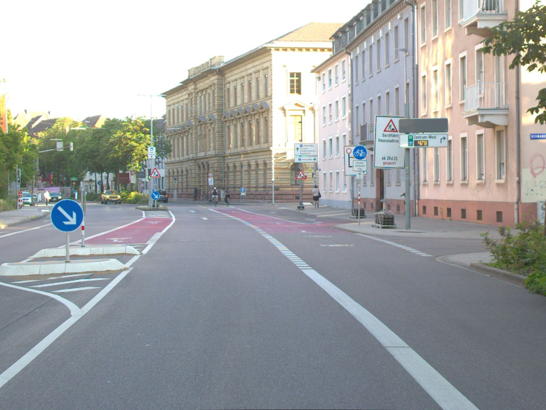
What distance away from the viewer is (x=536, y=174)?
40.7 meters

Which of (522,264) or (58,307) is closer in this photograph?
(58,307)

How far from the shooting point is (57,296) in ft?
54.1

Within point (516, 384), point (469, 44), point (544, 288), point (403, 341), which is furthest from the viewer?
point (469, 44)

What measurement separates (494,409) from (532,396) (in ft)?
2.39

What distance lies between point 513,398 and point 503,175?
36841mm

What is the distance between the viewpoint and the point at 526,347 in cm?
1156

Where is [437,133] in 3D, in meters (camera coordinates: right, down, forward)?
(6.01, -2.60, 42.63)

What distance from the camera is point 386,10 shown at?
75.5 meters

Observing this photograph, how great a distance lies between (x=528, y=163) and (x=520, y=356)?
30.9 m

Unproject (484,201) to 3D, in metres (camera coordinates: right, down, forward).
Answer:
(8.62, -0.13, 47.50)

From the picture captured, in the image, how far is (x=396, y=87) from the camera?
224 ft

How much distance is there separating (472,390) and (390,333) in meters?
3.57

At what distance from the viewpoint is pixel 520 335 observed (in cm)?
1268

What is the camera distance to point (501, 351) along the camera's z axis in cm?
1130

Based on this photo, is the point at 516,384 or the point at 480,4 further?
the point at 480,4

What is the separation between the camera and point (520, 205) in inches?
1654

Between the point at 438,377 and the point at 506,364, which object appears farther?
the point at 506,364

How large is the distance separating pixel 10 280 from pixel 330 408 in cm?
1275

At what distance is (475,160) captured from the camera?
49824mm

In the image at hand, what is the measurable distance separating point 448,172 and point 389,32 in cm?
1723

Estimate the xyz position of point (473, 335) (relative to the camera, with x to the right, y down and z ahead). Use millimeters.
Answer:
(2161, 1395, 12600)

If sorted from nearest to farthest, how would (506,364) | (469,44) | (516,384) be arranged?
(516,384), (506,364), (469,44)
